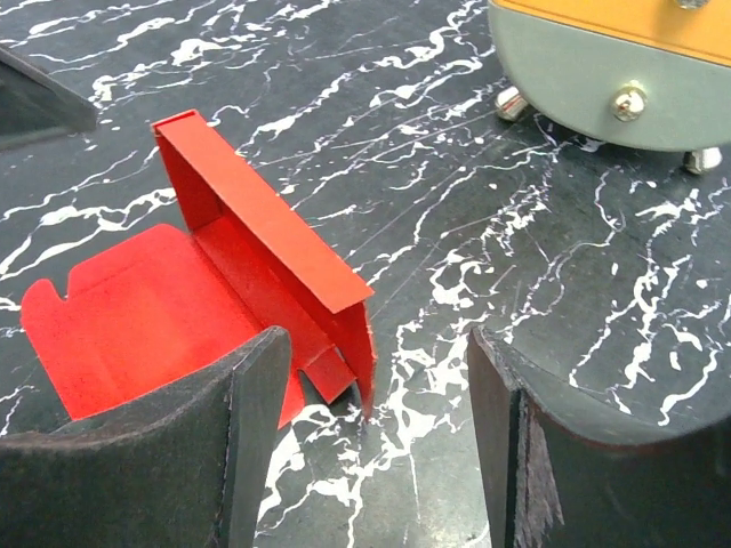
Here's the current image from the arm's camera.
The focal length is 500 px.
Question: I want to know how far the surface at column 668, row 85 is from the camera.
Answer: 30.8 centimetres

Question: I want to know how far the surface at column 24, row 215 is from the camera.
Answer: 33.3 centimetres

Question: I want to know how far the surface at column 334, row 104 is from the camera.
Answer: 40.3 centimetres

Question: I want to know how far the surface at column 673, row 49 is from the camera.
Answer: 29.2 centimetres

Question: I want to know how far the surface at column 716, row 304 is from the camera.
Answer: 30.4 centimetres

